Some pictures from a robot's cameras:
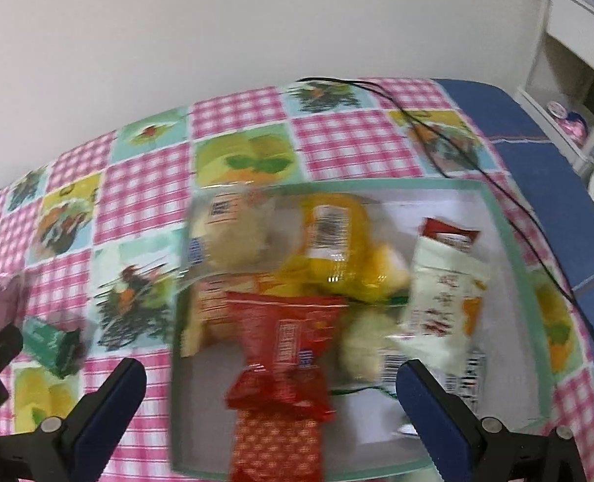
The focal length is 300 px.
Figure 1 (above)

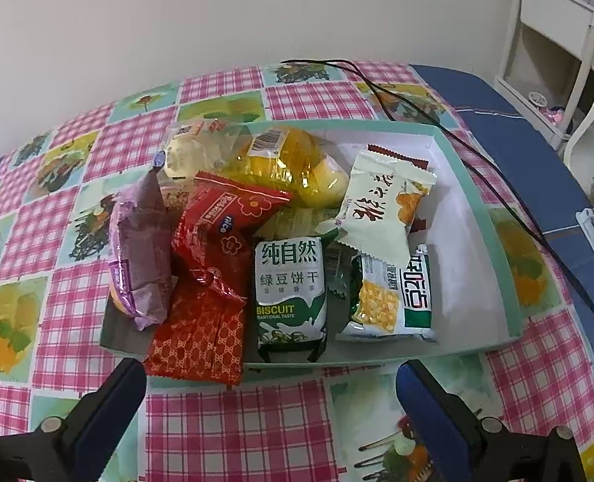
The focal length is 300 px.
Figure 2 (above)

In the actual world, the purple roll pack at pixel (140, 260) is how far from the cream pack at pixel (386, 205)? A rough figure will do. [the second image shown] 16 cm.
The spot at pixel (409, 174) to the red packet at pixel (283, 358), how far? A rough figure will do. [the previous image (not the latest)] 24 cm.
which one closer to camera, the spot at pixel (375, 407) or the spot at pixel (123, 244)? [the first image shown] The spot at pixel (375, 407).
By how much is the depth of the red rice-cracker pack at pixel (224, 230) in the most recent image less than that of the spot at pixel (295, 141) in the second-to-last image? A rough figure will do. 16 cm.
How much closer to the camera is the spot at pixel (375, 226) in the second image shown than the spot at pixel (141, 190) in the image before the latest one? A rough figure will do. 12 cm.
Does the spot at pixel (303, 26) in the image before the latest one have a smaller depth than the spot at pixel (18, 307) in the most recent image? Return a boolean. False
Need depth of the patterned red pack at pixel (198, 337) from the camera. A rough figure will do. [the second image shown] 16 cm.
